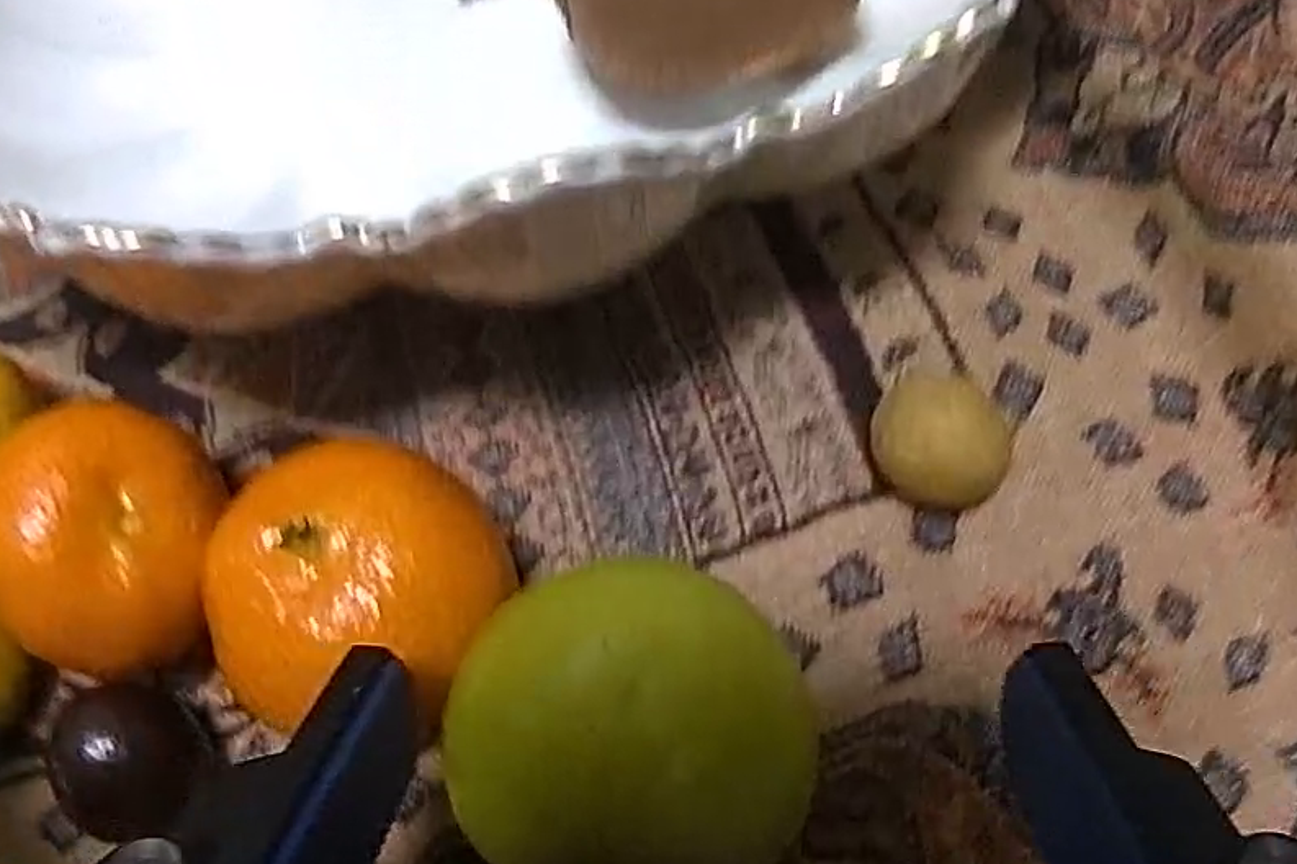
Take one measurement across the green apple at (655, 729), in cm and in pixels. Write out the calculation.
Actual size ≈ 4.6 cm
Endpoints: (445, 715), (816, 741)
Size in the image = √((816 − 445)² + (741 − 715)²) = 372 px
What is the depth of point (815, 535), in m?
0.165
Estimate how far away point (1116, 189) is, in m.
0.195
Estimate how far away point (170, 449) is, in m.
0.142
